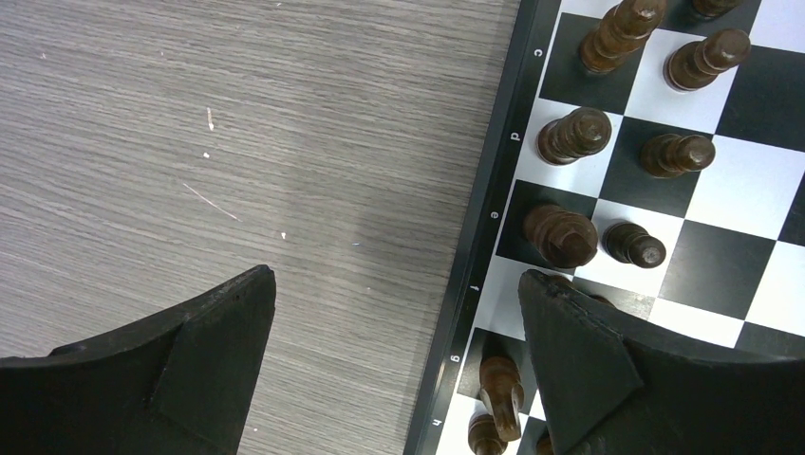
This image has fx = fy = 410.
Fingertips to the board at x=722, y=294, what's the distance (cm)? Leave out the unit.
12.2

